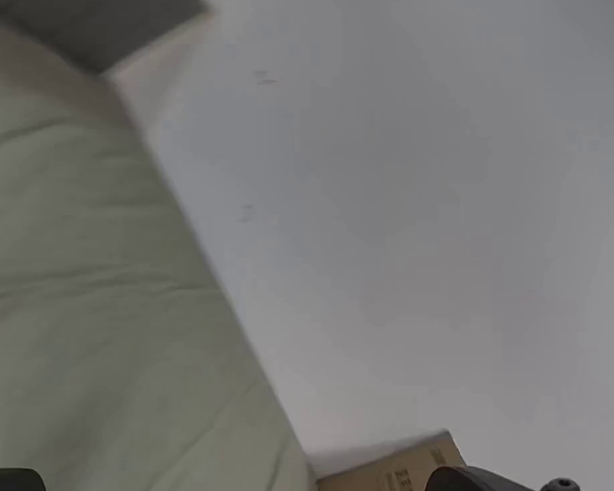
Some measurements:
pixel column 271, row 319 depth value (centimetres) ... 109.8
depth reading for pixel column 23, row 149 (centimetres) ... 34.2
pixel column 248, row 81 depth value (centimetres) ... 99.4
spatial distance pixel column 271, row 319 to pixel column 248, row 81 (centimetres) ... 68.4
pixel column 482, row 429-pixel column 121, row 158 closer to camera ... pixel column 121, row 158
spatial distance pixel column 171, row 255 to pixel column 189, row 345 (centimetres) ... 17.2
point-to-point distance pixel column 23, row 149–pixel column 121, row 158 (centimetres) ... 25.3
